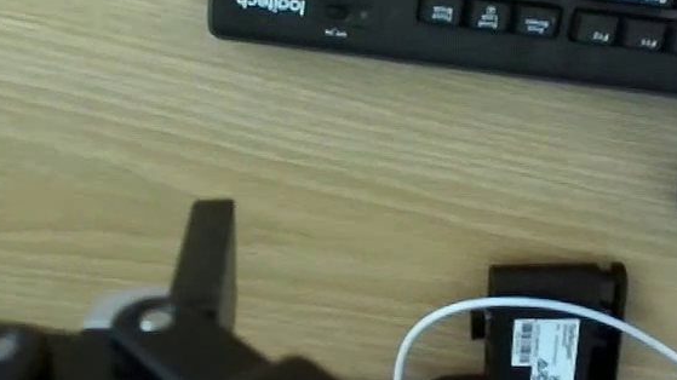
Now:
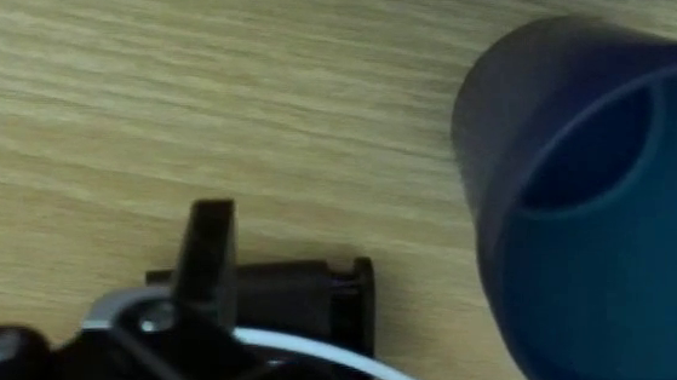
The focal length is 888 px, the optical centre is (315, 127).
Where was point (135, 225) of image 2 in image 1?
[482, 238]
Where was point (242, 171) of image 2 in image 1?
[549, 210]
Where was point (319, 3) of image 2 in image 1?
[602, 119]
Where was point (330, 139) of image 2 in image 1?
[601, 194]
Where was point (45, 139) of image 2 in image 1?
[436, 189]
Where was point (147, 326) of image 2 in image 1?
on the gripper
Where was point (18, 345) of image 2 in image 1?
on the gripper
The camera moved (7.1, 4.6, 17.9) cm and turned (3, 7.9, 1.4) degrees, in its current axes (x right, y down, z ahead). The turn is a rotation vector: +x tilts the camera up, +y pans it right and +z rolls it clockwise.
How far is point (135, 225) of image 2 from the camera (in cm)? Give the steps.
Same point in image 1: (482, 238)
Lens distortion: small
With the camera's turn undone = (482, 238) rotated by (-3, -7.9, -1.4) degrees = (362, 281)
Parallax in x = 362 - 135 = 227 px
Pixels from centre = 362 - 315 = 47 px
Depth = (focal length · move right - pixels from centre · move ahead) / parallax = (888 · 7.1 - 47 · 17.9) / 227 = (6304.8 - 841.3) / 227 = 5463.5 / 227 = 24.1 cm
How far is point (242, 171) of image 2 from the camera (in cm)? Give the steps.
Same point in image 1: (549, 210)
Lens distortion: small
With the camera's turn undone = (549, 210) rotated by (-3, -7.9, -1.4) degrees = (425, 250)
Parallax in x = 425 - 242 = 183 px
Pixels from centre = 425 - 315 = 110 px
Depth = (focal length · move right - pixels from centre · move ahead) / parallax = (888 · 7.1 - 110 · 17.9) / 183 = (6304.8 - 1969) / 183 = 4335.8 / 183 = 23.7 cm
